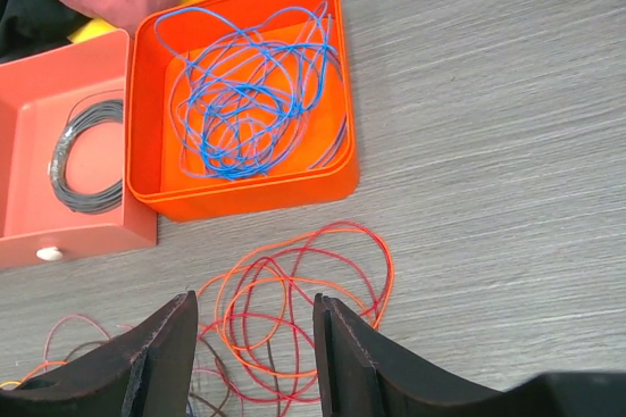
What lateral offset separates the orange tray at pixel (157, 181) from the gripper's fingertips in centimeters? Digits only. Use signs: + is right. -9.6
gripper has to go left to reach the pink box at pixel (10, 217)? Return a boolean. true
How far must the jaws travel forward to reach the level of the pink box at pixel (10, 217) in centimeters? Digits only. 24.4
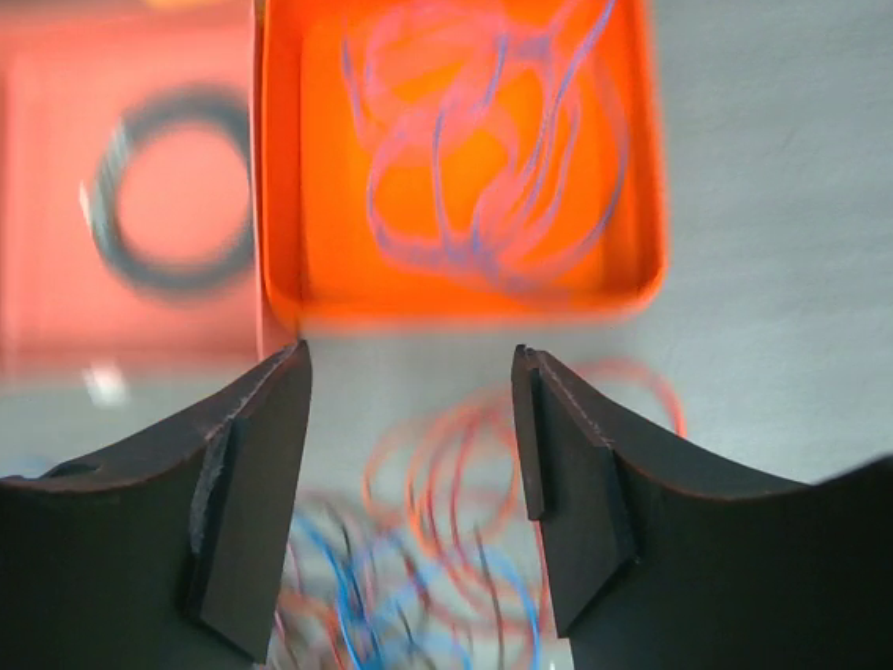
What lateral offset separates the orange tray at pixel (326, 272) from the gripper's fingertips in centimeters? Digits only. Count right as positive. -5.3
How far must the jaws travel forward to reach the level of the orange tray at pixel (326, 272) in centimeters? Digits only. 14.4
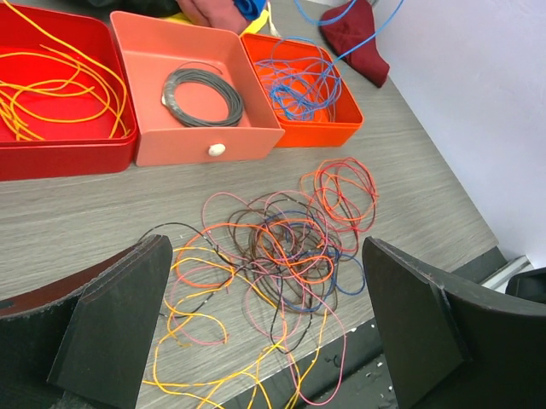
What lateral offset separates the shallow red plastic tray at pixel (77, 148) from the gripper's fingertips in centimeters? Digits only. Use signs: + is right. -18.3
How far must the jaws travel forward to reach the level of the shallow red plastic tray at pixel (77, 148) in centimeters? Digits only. 16.6
